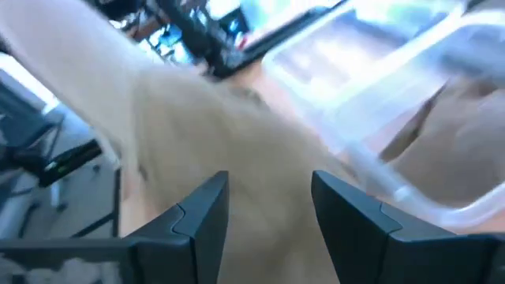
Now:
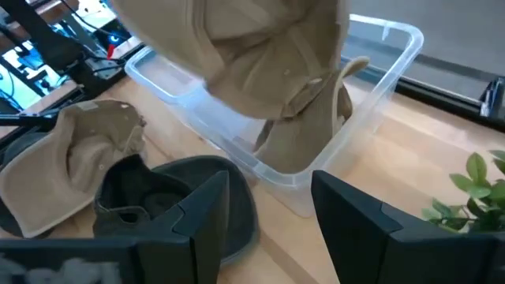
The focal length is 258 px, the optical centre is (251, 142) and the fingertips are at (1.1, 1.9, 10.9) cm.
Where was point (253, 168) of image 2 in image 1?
[395, 191]
